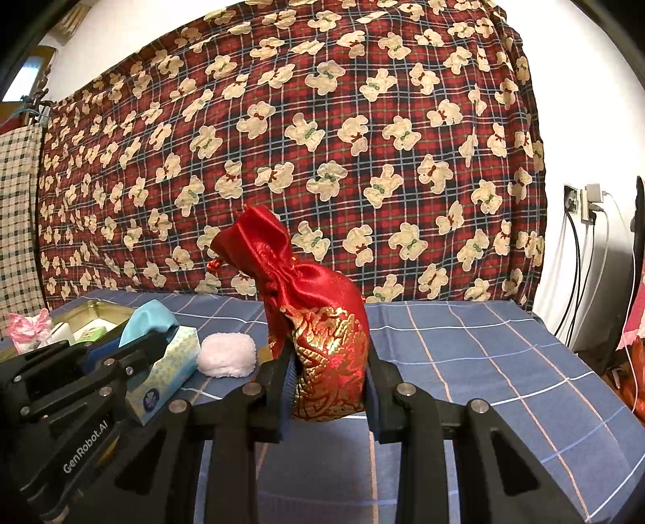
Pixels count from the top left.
Does the point at (325,264) fall at a range of less than 70cm from the camera? (Y/N)
Answer: Y
Which is closer: the point at (499,348), the point at (188,149)?
Answer: The point at (499,348)
how far away is the point at (269,123) from the camera in this shot
Round it.
Answer: 38cm
Quick one: depth of the point at (182,134)? Round it.
Answer: 39cm
